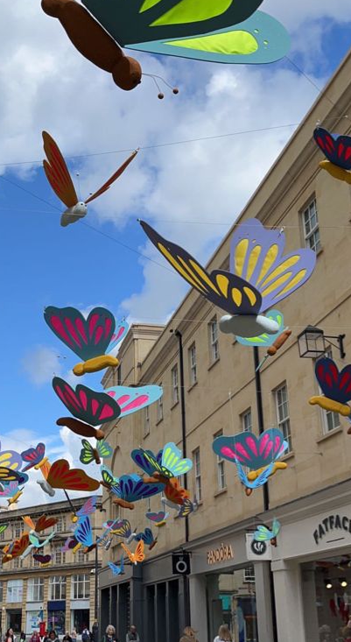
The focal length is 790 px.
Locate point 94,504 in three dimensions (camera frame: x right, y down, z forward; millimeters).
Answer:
(-2614, 5972, 25456)

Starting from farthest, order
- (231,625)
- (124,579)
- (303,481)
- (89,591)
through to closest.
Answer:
(89,591) > (124,579) > (231,625) > (303,481)

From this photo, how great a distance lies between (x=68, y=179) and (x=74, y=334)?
3.69 meters

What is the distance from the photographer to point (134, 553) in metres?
28.6

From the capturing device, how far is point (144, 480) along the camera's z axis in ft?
57.5

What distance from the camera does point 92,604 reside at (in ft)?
219

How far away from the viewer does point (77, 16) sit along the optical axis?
406 centimetres

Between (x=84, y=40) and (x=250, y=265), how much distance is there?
4.94 metres

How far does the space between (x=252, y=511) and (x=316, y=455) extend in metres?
4.11

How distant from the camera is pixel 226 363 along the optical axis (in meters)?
22.2

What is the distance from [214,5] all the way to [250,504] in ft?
55.4

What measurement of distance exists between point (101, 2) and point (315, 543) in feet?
43.6

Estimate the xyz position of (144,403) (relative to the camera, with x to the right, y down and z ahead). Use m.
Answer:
(-0.54, 1.44, 13.78)

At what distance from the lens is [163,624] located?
28.2 m

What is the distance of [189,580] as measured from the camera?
24.8 m

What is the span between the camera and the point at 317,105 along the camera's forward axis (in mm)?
15779

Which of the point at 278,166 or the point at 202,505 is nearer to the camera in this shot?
the point at 278,166

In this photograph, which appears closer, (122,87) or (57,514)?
(122,87)

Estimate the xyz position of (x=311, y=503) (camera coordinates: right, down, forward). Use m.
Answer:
(2.64, 3.55, 15.49)

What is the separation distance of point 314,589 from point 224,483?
6214 mm

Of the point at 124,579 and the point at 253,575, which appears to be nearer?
the point at 253,575

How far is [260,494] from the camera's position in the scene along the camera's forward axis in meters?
19.0

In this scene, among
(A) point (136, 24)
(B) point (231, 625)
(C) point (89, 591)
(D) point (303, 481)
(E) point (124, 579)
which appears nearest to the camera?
(A) point (136, 24)
